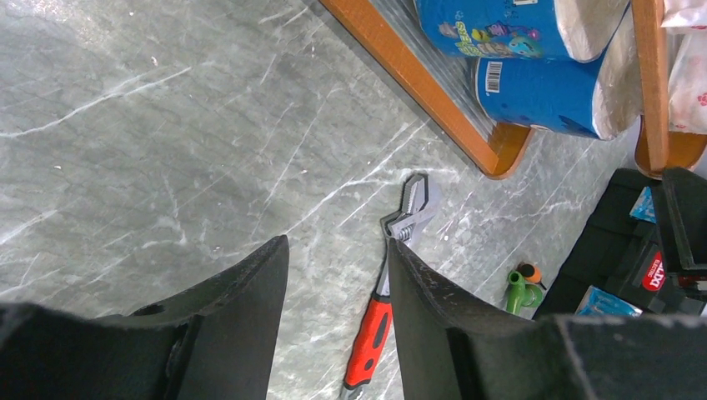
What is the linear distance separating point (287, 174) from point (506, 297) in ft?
1.58

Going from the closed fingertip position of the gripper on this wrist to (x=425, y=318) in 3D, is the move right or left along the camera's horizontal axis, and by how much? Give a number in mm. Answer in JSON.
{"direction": "right", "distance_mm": 21}

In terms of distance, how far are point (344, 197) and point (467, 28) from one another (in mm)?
151

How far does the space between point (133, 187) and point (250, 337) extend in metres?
0.15

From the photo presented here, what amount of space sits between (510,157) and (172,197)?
0.32 metres

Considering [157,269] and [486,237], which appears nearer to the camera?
[157,269]

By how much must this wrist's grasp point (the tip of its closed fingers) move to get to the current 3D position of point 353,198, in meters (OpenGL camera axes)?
(0.007, 0.020, -0.153)

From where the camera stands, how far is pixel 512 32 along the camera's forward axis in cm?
21.8

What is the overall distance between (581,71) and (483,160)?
130mm

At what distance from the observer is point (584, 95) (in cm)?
25.5

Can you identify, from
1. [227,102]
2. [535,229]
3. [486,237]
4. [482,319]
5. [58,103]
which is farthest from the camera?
[535,229]

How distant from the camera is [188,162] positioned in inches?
8.26

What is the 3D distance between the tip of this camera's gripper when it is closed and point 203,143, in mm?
116

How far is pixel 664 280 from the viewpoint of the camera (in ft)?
2.02

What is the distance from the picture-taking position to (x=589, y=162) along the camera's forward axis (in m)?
0.64

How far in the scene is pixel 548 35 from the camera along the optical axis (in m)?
0.20

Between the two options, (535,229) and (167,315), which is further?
(535,229)

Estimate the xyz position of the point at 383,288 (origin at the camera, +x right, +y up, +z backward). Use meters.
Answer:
(0.030, -0.085, -0.352)

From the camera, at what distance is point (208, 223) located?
0.23m

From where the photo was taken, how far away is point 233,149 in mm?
225

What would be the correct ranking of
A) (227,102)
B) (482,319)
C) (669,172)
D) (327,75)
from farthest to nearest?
(669,172), (327,75), (227,102), (482,319)

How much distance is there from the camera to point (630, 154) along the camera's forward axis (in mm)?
770

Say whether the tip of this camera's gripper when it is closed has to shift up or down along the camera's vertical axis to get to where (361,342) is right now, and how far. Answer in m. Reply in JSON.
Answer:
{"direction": "down", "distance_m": 0.124}

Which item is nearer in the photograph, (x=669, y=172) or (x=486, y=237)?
(x=669, y=172)

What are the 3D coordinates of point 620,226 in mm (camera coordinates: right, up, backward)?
(522, -47, -693)

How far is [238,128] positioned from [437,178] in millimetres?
215

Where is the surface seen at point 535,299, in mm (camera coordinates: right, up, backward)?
(297, -158, -580)
